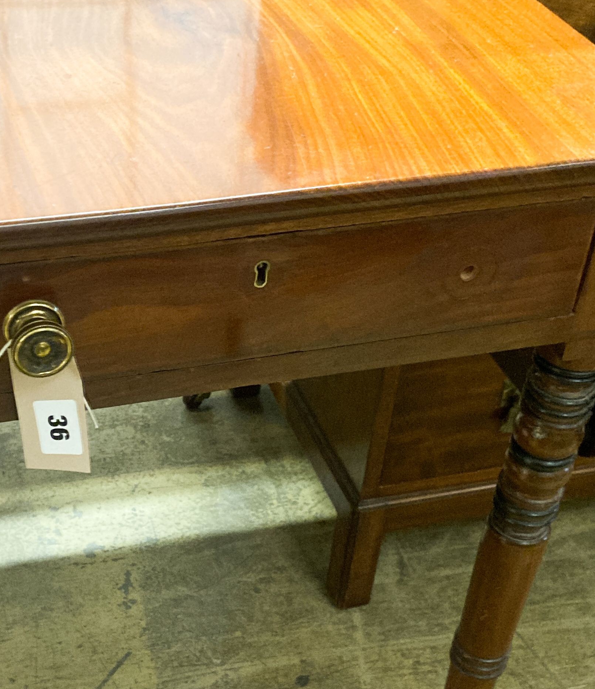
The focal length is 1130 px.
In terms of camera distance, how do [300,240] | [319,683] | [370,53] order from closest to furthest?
1. [300,240]
2. [370,53]
3. [319,683]

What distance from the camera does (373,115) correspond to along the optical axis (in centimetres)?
84

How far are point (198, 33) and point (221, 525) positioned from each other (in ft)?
2.94

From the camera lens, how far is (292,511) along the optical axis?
5.55 ft

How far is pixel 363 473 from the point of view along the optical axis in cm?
145

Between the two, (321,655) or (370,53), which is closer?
(370,53)

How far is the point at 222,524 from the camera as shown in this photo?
166 cm

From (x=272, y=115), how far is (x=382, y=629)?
90 centimetres

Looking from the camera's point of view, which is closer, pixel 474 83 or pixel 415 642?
pixel 474 83

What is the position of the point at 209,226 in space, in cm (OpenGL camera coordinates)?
(-6, 8, -74)

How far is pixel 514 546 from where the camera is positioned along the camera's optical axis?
1.06 metres

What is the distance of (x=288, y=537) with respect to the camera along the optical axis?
1.65 meters

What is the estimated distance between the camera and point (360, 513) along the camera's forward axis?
146 cm

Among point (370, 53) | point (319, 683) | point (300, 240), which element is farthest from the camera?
point (319, 683)

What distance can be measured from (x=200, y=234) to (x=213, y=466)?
1.05 m

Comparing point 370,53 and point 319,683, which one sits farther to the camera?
point 319,683

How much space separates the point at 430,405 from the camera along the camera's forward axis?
4.63 feet

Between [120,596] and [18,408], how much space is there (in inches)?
32.1

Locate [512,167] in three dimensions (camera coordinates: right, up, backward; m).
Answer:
(0.15, 0.12, -0.80)

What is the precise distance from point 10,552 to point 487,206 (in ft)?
3.34

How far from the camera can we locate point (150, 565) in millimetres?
1580

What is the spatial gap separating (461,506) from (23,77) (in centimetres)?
95

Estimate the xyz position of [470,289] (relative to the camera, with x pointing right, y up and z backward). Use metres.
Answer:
(0.13, 0.04, -0.86)
